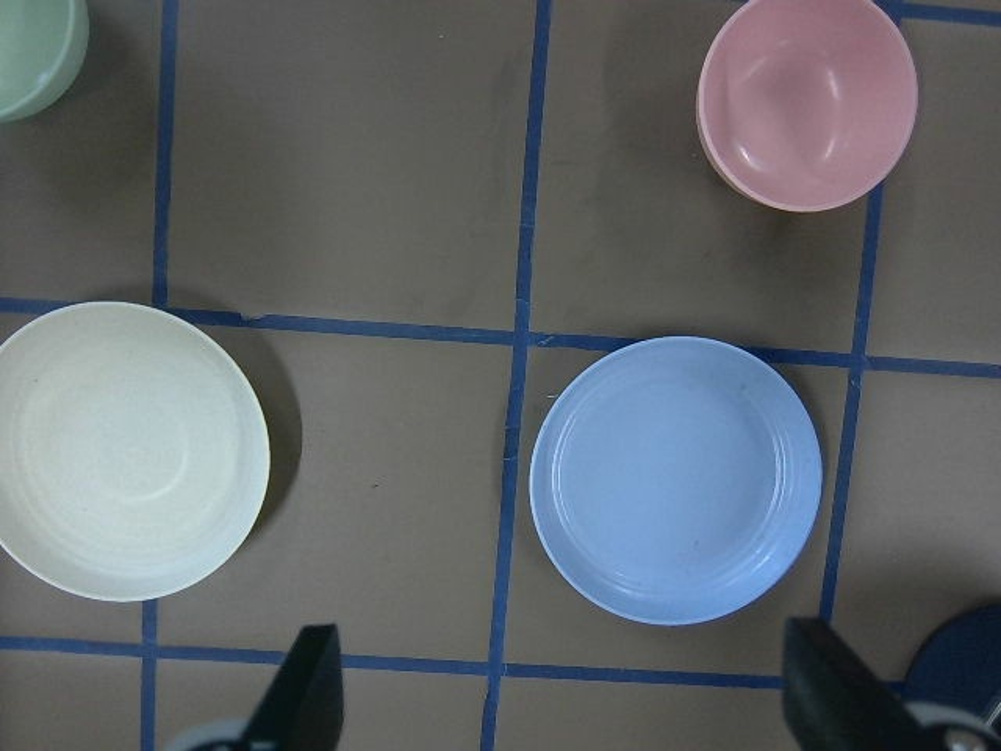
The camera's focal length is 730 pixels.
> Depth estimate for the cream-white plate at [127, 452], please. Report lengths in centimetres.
49.5 centimeters.
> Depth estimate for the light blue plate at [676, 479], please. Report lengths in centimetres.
51.5 centimeters.
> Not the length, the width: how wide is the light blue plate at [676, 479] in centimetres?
20.1 centimeters.
